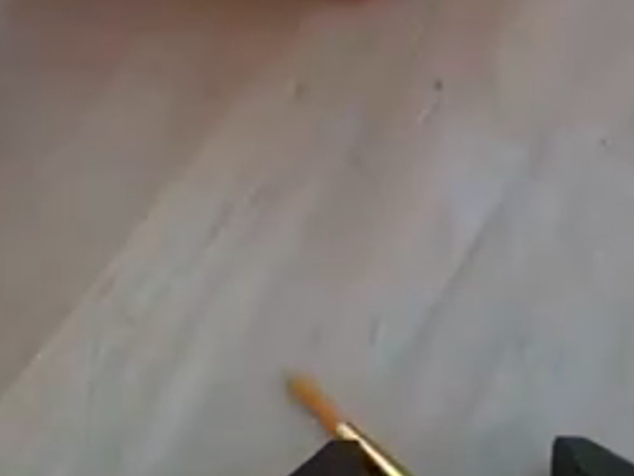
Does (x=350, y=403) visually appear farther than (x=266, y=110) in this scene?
No

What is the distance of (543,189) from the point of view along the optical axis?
0.427 feet

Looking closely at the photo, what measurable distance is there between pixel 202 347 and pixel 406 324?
0.030m

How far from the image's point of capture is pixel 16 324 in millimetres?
123

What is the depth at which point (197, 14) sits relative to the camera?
0.490 ft

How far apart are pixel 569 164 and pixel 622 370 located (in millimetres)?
35

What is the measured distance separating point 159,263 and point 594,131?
0.073 m

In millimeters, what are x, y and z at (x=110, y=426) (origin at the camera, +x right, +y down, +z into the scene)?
(-29, 26, 115)

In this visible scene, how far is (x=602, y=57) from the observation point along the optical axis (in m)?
0.142

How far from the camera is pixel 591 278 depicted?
0.402ft

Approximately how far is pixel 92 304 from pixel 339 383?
0.039m

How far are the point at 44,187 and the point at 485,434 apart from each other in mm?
78

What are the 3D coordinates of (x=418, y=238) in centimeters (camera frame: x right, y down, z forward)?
(1.6, 0.0, 12.7)

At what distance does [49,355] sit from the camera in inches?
4.74

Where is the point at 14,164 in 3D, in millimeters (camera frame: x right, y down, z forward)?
(-48, -11, 136)

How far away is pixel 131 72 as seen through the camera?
0.144 m

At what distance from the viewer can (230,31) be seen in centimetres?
14.7

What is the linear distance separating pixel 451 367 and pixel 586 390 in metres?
0.020

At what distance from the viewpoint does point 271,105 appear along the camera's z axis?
0.457ft

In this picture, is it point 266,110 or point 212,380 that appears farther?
point 266,110
